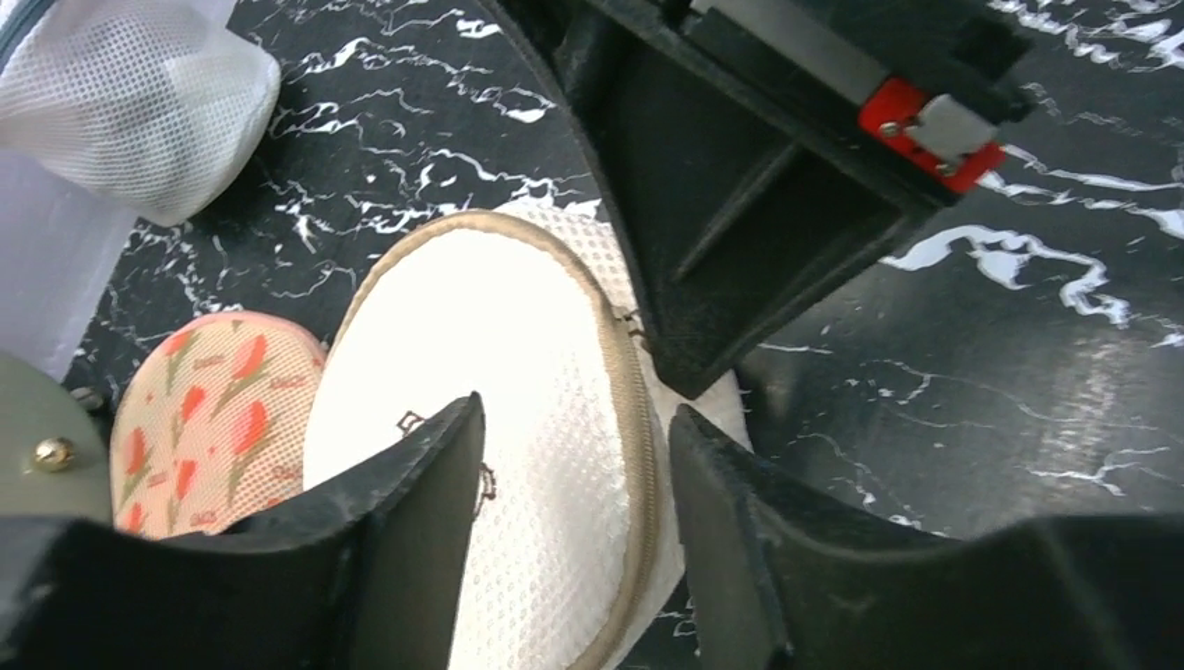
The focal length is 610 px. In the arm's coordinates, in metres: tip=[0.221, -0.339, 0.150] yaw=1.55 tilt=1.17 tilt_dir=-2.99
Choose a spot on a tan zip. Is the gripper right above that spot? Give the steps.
Tan zip: at (630, 398)
Going straight down, the gripper lands at: (575, 417)
Gap right in the image ≈ 0.015 m
Gap up in the image ≈ 0.003 m
Image right, in the arm's axes = (cos(yaw), sin(yaw)) = (cos(1.55), sin(1.55)) = (0.021, 1.000)
Image up, in the arm's axes = (-sin(yaw), cos(yaw)) = (-1.000, 0.021)
Move = gap right × image right + gap up × image up = 0.015 × (0.021, 1.000) + 0.003 × (-1.000, 0.021) = (-0.003, 0.015) m
Goal = tip + move = (0.221, -0.339) + (-0.003, 0.015) = (0.218, -0.324) m
Distance to move = √((-0.003)² + 0.015²) = 0.015 m
Lined up (within 0.02 m)? 0.015 < 0.02, so yes
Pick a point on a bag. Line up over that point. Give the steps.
Bag: at (137, 90)
Going straight down, the gripper lands at: (575, 417)
Gap right in the image ≈ -0.317 m
Gap up in the image ≈ 0.224 m
Image right, in the arm's axes = (cos(yaw), sin(yaw)) = (cos(1.55), sin(1.55)) = (0.021, 1.000)
Image up, in the arm's axes = (-sin(yaw), cos(yaw)) = (-1.000, 0.021)
Move = gap right × image right + gap up × image up = -0.317 × (0.021, 1.000) + 0.224 × (-1.000, 0.021) = (-0.231, -0.312) m
Goal = tip + move = (0.221, -0.339) + (-0.231, -0.312) = (-0.010, -0.651) m
Distance to move = √((-0.231)² + (-0.312)²) = 0.388 m
Lined up already (within 0.02 m)? 0.388 ≥ 0.02, so no
